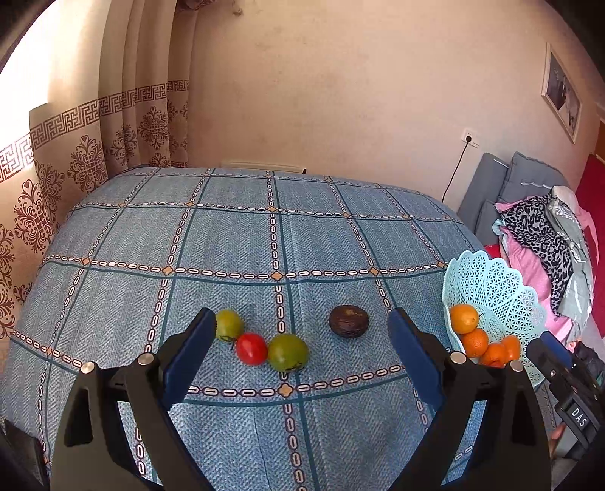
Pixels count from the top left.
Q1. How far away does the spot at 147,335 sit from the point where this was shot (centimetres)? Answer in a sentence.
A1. The spot at 147,335 appears at a camera distance of 17.5 centimeters.

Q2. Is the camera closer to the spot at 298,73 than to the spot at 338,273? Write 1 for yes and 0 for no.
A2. 0

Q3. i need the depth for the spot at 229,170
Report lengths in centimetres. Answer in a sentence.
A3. The spot at 229,170 has a depth from the camera of 45.5 centimeters.

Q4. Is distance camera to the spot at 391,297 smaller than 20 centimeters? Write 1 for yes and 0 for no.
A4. 0

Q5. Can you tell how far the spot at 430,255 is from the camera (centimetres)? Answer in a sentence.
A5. The camera is separated from the spot at 430,255 by 33.6 centimeters.

